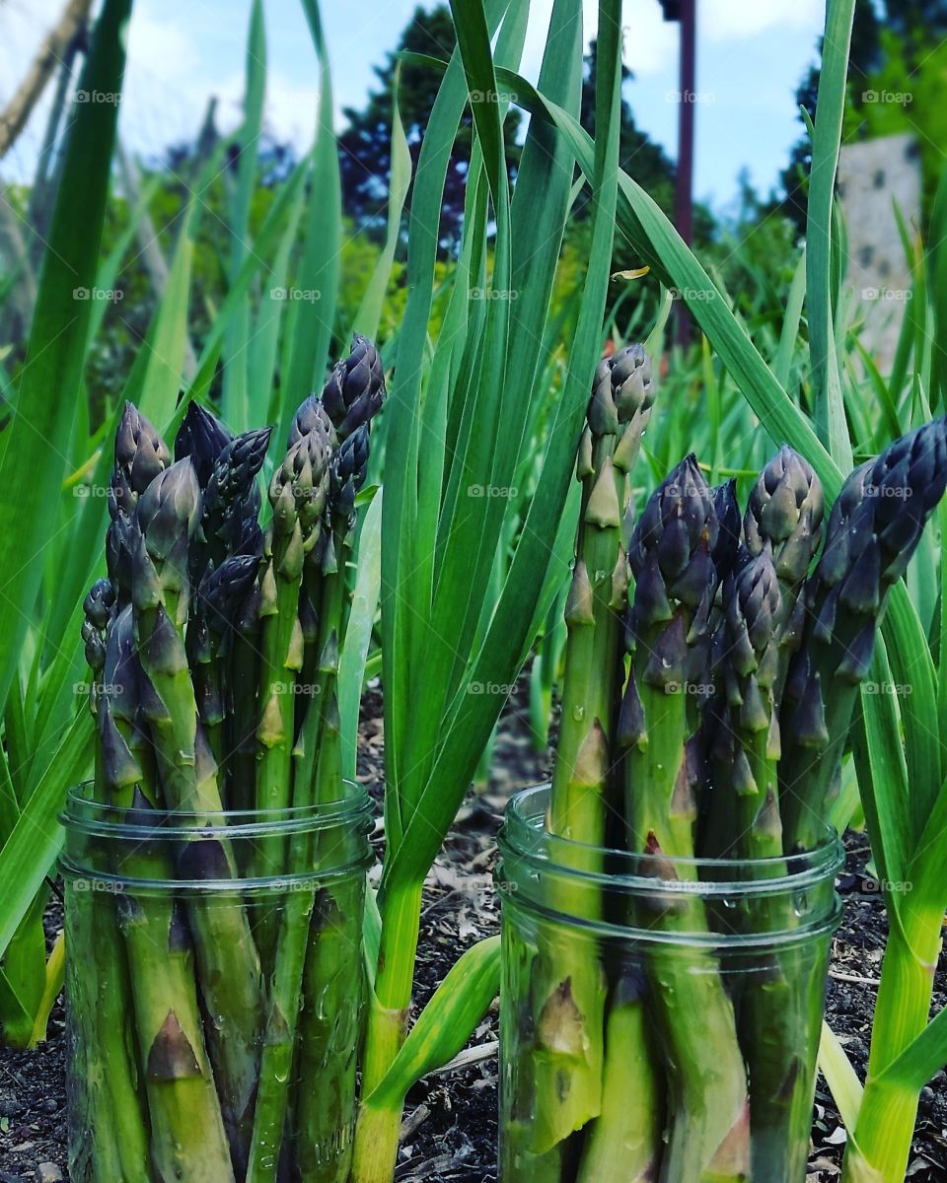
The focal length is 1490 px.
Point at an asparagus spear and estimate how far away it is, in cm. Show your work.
Position in the image: (585, 741)
Edges: (555, 1149), (620, 351)
Size in the image = sqrt((620 - 555)^2 + (1149 - 351)^2) = 801 px
Actual size: about 19.3 cm
Depth = focal length * actual size / size in the image = 1490 * 19.3 / 801 = 35.9 cm
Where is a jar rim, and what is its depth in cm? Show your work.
Position in the image: (658, 865)
Edges: (499, 839), (831, 876)
Size in the image = sqrt((831 - 499)^2 + (876 - 839)^2) = 334 px
Actual size: about 7.9 cm
Depth = focal length * actual size / size in the image = 1490 * 7.9 / 334 = 35.2 cm
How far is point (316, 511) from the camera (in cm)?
37.9
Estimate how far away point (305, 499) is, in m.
0.378
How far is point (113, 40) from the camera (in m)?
0.329
